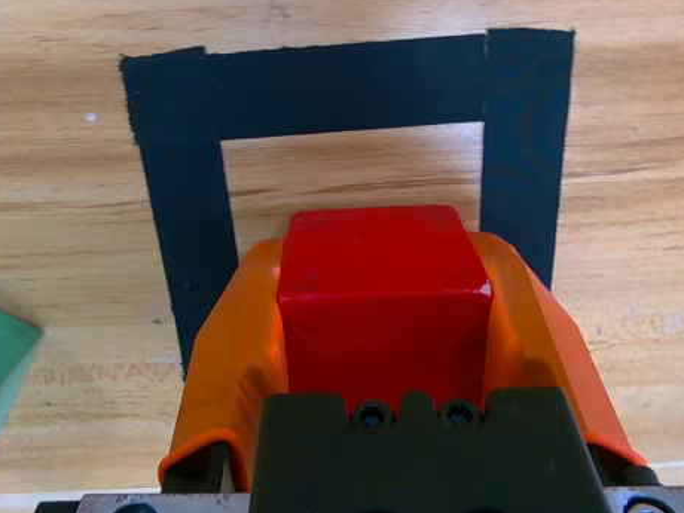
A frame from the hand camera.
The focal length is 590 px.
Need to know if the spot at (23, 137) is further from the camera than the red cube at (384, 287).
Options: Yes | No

Yes

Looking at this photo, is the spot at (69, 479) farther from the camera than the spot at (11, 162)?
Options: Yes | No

Yes

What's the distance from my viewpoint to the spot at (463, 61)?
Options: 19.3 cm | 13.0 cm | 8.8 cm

13.0 cm

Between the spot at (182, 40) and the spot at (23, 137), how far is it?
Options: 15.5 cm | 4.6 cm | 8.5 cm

4.6 cm

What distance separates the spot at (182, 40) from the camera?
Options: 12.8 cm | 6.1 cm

12.8 cm

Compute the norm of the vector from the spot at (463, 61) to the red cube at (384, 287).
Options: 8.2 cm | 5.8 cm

5.8 cm

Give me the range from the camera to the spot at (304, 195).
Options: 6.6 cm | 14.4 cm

14.4 cm

